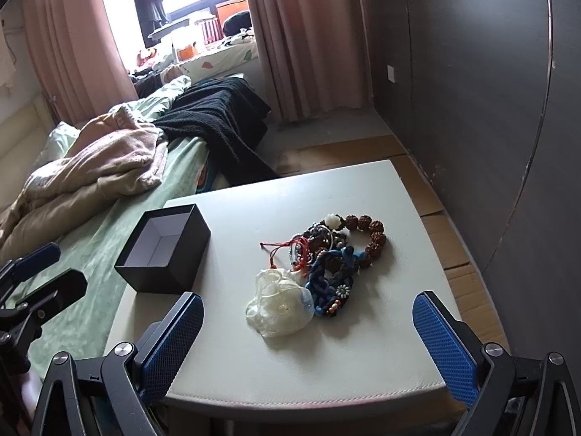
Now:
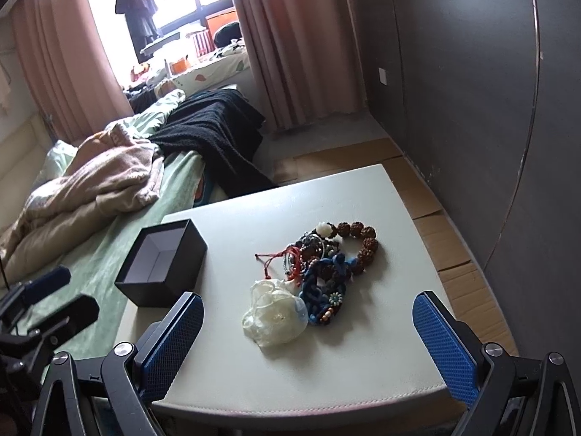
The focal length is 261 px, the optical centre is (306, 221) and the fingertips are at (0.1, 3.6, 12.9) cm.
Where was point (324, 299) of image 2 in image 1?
[331, 291]
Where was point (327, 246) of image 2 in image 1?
[335, 238]
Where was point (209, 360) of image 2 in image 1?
[211, 349]
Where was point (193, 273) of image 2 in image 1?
[196, 259]
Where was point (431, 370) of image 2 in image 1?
[432, 369]
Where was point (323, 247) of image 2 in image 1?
[331, 238]
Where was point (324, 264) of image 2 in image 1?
[332, 256]
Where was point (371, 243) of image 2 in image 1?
[379, 238]
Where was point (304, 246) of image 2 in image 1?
[312, 237]
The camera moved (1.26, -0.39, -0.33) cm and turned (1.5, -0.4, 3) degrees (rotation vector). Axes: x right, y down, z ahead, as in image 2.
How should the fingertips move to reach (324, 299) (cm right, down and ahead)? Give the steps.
In image 1: (331, 291)
Lens distortion: small
Without the rotation = (331, 291) rotated by (-1.5, 0.4, -3) degrees = (337, 297)
Shift in x = 337 - 324 = 13 px
Pixels from centre = 337 - 306 = 31 px
Depth = (focal length * move right - pixels from centre * move ahead) / shift = (261 * 1.26 - 31 * (-0.33)) / 13 = (328.86 - (-10.23)) / 13 = 339.09 / 13 = 26.1 cm
Right of the camera: about 1.9 cm
Down from the camera: about 8.1 cm
From the fingertips = (right, down, depth) - fingertips = (1.9, 8.1, 26.1) - (0.1, 3.6, 12.9) = (1.8, 4.5, 13.2) cm
Is that point where the fingertips would close? no
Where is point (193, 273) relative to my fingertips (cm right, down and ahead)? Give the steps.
In image 1: (196, 259)
Lens distortion: small
Without the rotation = (196, 259) rotated by (-1.5, 0.4, -3) degrees = (200, 272)
Shift in x = 200 - 193 = 7 px, too small to triangulate
Estimated depth: about 33.2 cm
Right of the camera: about -15.6 cm
Down from the camera: about 7.2 cm
From the fingertips = (right, down, depth) - fingertips = (-15.6, 7.2, 33.2) - (0.1, 3.6, 12.9) = (-15.7, 3.6, 20.3) cm
Is that point where the fingertips would close? no
